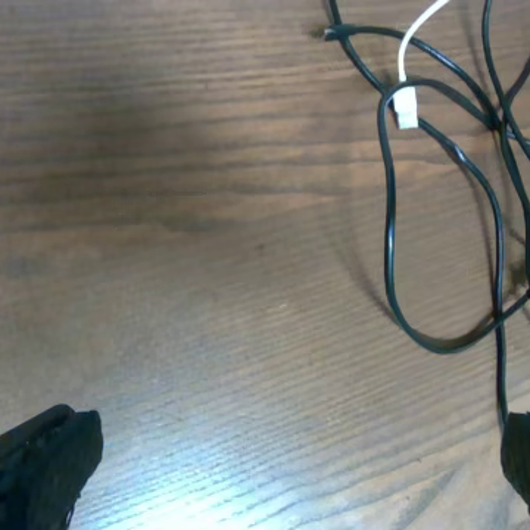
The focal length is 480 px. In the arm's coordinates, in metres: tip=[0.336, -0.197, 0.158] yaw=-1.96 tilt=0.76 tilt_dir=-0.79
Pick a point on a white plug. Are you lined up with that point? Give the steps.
White plug: pixel (405, 97)
Where the gripper would land if it went straight down: (187, 399)
Gap right in the image ≈ 0.132 m
Gap up in the image ≈ 0.200 m
Image right, in the arm's axes = (cos(yaw), sin(yaw)) = (cos(-1.96), sin(-1.96)) = (-0.379, -0.925)
Image up, in the arm's axes = (-sin(yaw), cos(yaw)) = (0.925, -0.379)
Move = gap right · image right + gap up · image up = 0.132 · (-0.379, -0.925) + 0.200 · (0.925, -0.379) = (0.135, -0.198) m
Goal = tip + move = (0.336, -0.197) + (0.135, -0.198) = (0.471, -0.395) m
Distance to move = √(0.135² + (-0.198)²) = 0.240 m
Lined up (within 0.02 m)? 0.240 ≥ 0.02, so no
